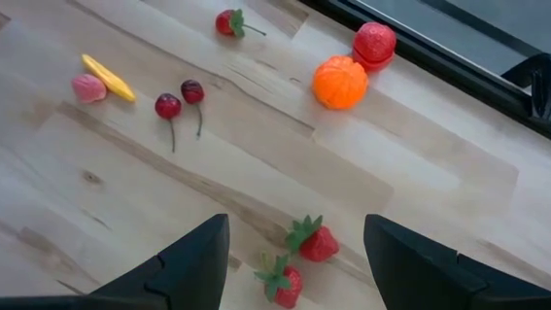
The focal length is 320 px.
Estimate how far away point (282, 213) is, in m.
0.291
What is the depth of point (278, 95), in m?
0.320
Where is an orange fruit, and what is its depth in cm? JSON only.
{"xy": [340, 77], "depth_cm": 29.4}
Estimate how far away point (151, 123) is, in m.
0.299
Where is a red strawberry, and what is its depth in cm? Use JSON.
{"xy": [230, 24], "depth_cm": 31.6}
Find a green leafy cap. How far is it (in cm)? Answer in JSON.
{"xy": [303, 228], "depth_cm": 27.1}
